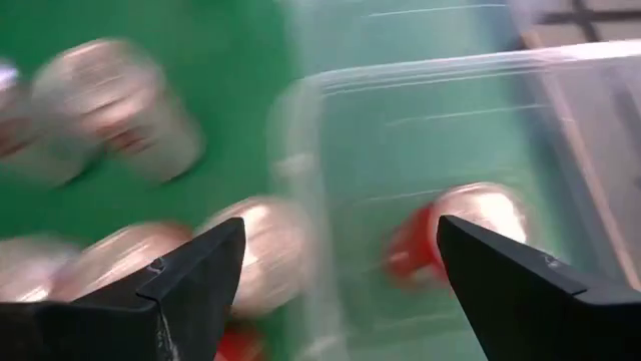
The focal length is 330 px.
Guess how far the spot at pixel [46, 50] is from the lens. Measure in cm. Answer in a sentence. Answer: Looking through the camera, the spot at pixel [46, 50] is about 37.1 cm away.
Guess how far the spot at pixel [186, 113] is from the lens. Measure in cm. Answer in a sentence. Answer: Looking through the camera, the spot at pixel [186, 113] is about 34.7 cm away.
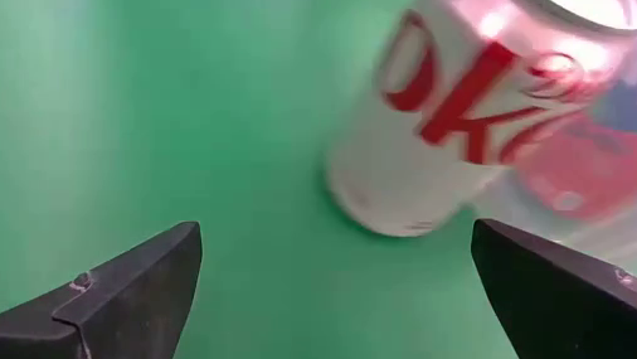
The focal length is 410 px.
Guess how far the spot at pixel [526, 68] is from the lens. Measure in cm. Answer in a sentence. Answer: Looking through the camera, the spot at pixel [526, 68] is about 10.8 cm away.
Guess how far the spot at pixel [219, 350] is from the lens. Measure in cm. Answer in a sentence. Answer: Looking through the camera, the spot at pixel [219, 350] is about 15.1 cm away.
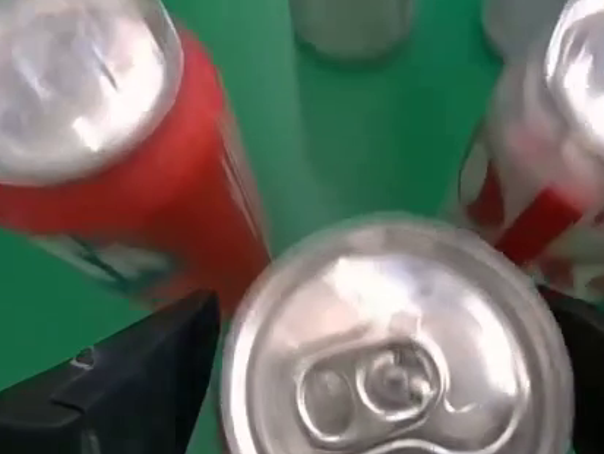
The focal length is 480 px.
Guess how far the spot at pixel [66, 428] is from the lens. Measure in cm. Answer in a sentence. Answer: Looking through the camera, the spot at pixel [66, 428] is about 5.7 cm away.
Guess how far the spot at pixel [315, 123] is from the lens. Measure in cm. Answer in a sentence. Answer: Looking through the camera, the spot at pixel [315, 123] is about 24.1 cm away.
